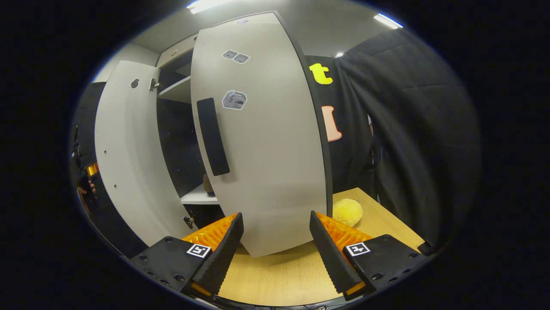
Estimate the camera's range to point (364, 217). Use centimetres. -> Measured from the camera, point (364, 217) is 50.4 cm away.
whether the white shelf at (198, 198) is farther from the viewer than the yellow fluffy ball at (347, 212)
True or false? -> false
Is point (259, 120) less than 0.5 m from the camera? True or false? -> true
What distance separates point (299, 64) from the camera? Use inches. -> From the viewpoint of this photo, point (299, 64) is 9.9 in away.
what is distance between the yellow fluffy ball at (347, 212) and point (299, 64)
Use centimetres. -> Measured point to point, the yellow fluffy ball at (347, 212) and point (299, 64) are 63.0 cm apart.
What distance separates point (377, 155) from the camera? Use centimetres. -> From the viewpoint of this photo, point (377, 155) is 84.6 cm away.
